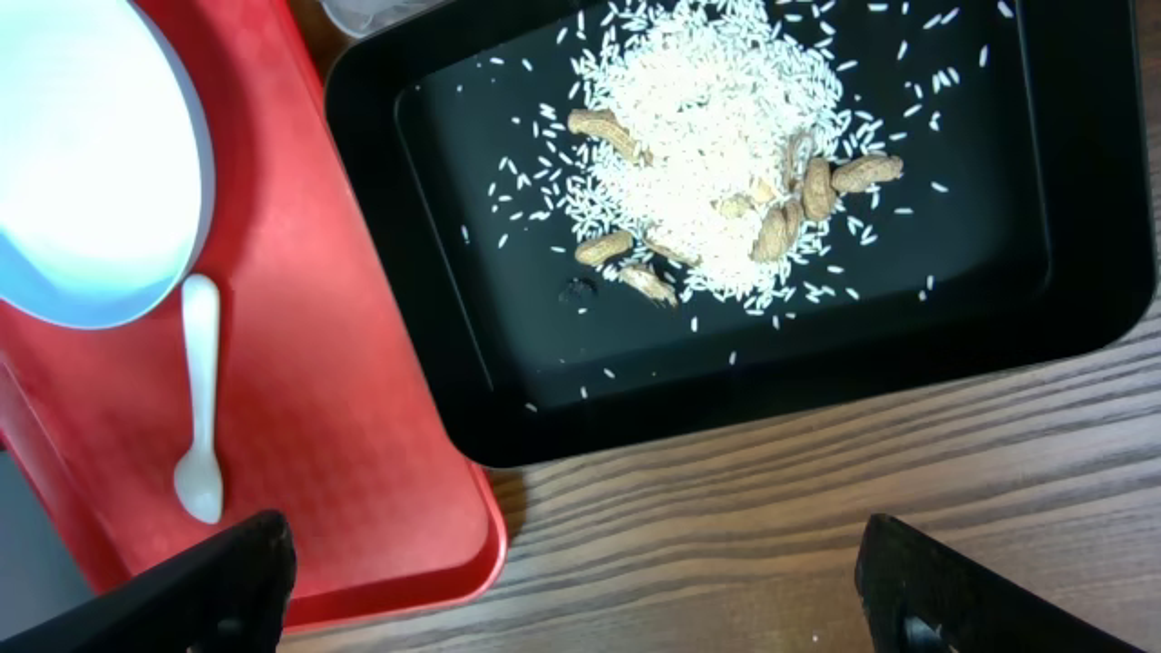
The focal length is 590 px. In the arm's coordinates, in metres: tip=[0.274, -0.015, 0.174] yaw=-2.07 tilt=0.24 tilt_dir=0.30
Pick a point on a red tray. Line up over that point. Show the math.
Red tray: pixel (336, 454)
Where the gripper would land: (645, 299)
Error right in the picture ≈ -0.167 m
Error up in the picture ≈ -0.097 m
Picture right, in the arm's axes = (cos(yaw), sin(yaw)) = (cos(-2.07), sin(-2.07)) = (-0.479, -0.878)
Picture up, in the arm's axes = (-sin(yaw), cos(yaw)) = (0.878, -0.479)
Move = error right * picture right + error up * picture up = -0.167 * (-0.479, -0.878) + (-0.097) * (0.878, -0.479) = (-0.005, 0.193) m
Goal = tip + move = (0.274, -0.015) + (-0.005, 0.193) = (0.269, 0.178) m
Distance to move = sqrt((-0.005)^2 + 0.193^2) = 0.193 m
Lined up before the move (within 0.02 m)? 0.193 >= 0.02, so no
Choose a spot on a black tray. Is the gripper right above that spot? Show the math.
Black tray: pixel (1029, 242)
Where the gripper would land: (645, 299)
Error right in the picture ≈ 0.152 m
Error up in the picture ≈ 0.030 m
Picture right, in the arm's axes = (cos(yaw), sin(yaw)) = (cos(-2.07), sin(-2.07)) = (-0.479, -0.878)
Picture up, in the arm's axes = (-sin(yaw), cos(yaw)) = (0.878, -0.479)
Move = error right * picture right + error up * picture up = 0.152 * (-0.479, -0.878) + 0.030 * (0.878, -0.479) = (-0.046, -0.148) m
Goal = tip + move = (0.274, -0.015) + (-0.046, -0.148) = (0.228, -0.163) m
Distance to move = sqrt((-0.046)^2 + (-0.148)^2) = 0.155 m
Lined up (within 0.02 m)? 0.155 >= 0.02, so no
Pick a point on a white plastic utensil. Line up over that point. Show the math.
White plastic utensil: pixel (195, 474)
Where the gripper would land: (645, 299)
Error right in the picture ≈ -0.259 m
Error up in the picture ≈ -0.117 m
Picture right, in the arm's axes = (cos(yaw), sin(yaw)) = (cos(-2.07), sin(-2.07)) = (-0.479, -0.878)
Picture up, in the arm's axes = (-sin(yaw), cos(yaw)) = (0.878, -0.479)
Move = error right * picture right + error up * picture up = -0.259 * (-0.479, -0.878) + (-0.117) * (0.878, -0.479) = (0.021, 0.283) m
Goal = tip + move = (0.274, -0.015) + (0.021, 0.283) = (0.295, 0.268) m
Distance to move = sqrt(0.021^2 + 0.283^2) = 0.284 m
Lined up before the move (within 0.02 m)? 0.284 >= 0.02, so no
